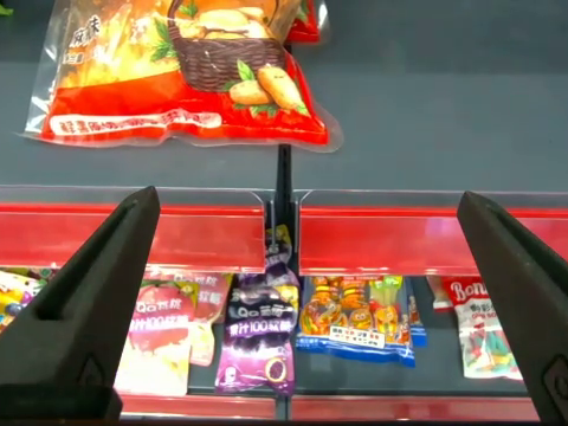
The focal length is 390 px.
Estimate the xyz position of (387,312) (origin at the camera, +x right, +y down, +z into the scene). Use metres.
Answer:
(0.134, 0.131, 0.505)

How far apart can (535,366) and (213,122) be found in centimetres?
17.6

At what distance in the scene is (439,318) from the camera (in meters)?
0.528

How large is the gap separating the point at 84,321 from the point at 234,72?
6.03 inches

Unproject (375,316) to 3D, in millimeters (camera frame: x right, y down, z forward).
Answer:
(118, 134, 501)

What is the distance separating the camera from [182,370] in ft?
1.594

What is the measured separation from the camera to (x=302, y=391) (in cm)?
47.2

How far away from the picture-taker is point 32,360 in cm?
6.9

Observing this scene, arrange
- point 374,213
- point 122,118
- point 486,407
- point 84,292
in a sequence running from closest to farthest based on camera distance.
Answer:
point 84,292, point 374,213, point 122,118, point 486,407

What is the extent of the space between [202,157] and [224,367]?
36.5 centimetres

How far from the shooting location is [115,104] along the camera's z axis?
0.686ft

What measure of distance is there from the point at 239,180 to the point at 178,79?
0.061m

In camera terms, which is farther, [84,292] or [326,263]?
[326,263]

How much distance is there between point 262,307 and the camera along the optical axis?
1.762ft

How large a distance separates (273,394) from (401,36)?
409 millimetres

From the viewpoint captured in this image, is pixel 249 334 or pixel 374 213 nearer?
pixel 374 213

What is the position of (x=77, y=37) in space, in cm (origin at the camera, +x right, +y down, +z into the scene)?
(-11.3, -9.6, 21.3)

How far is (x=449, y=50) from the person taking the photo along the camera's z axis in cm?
28.1

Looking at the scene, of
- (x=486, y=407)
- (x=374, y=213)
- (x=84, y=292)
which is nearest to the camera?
(x=84, y=292)

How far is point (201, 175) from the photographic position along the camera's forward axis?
0.198m

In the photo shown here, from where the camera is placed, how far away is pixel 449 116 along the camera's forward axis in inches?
9.12

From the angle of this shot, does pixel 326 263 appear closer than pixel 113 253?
No

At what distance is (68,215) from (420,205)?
173 millimetres
